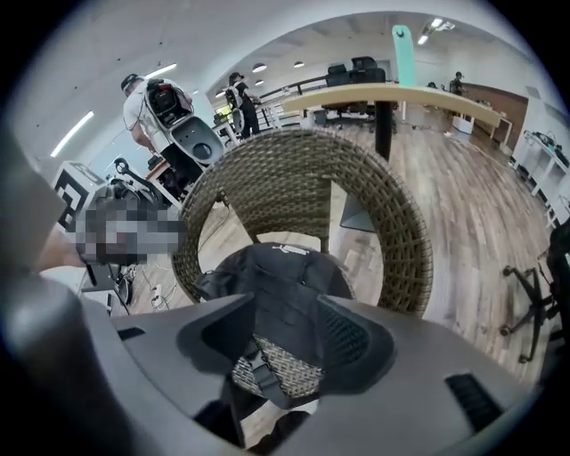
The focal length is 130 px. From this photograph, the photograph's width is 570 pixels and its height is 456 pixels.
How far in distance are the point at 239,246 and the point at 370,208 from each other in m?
1.012

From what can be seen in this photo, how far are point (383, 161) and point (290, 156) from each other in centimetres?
16.8

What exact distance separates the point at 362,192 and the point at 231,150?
0.295m

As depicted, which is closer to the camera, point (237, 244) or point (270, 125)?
point (237, 244)

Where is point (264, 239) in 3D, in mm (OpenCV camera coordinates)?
(-172, 76, 1008)

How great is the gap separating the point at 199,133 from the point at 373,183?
4.543ft

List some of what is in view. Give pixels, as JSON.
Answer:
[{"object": "woven seat", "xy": [285, 375]}, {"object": "teal bottle", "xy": [403, 45]}, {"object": "bag", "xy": [285, 277]}]

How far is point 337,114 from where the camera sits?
78.54 inches

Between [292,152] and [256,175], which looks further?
[256,175]

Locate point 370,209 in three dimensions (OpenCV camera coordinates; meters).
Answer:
(0.131, -0.031, 0.191)

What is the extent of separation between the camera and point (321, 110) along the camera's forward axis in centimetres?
227.8

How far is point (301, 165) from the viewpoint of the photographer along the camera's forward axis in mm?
251

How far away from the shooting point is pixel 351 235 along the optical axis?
781 millimetres

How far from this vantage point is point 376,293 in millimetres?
555

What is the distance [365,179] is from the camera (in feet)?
0.579

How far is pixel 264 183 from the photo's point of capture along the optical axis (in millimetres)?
307

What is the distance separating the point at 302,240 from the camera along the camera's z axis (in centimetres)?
89.2

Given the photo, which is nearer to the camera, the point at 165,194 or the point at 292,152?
the point at 292,152
